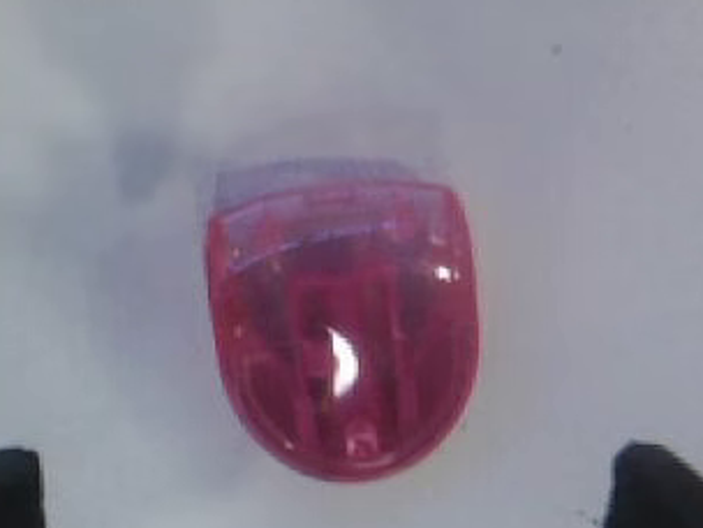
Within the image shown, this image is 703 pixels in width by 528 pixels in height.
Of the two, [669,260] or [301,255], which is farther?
[669,260]

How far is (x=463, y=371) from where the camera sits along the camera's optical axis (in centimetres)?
15.6

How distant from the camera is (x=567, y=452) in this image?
0.18 m

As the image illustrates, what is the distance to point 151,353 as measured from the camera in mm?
170

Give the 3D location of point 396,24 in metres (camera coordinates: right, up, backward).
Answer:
(0.006, 0.034, -0.159)

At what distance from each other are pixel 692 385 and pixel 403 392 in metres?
0.05

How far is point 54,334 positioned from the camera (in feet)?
0.55

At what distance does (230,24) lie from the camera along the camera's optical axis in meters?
0.16

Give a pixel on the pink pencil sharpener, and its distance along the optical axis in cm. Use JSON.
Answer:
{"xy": [343, 318], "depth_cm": 15.3}

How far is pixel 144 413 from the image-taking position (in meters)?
0.17

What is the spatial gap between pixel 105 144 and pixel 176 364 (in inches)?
1.38

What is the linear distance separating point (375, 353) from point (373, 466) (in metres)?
0.02

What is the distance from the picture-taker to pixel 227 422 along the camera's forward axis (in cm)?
17.5

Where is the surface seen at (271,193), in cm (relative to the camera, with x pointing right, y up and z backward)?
(-1.2, 1.0, -16.4)

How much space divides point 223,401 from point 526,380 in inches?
1.84

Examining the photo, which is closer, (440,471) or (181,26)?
(181,26)

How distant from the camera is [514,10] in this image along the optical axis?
0.16 m
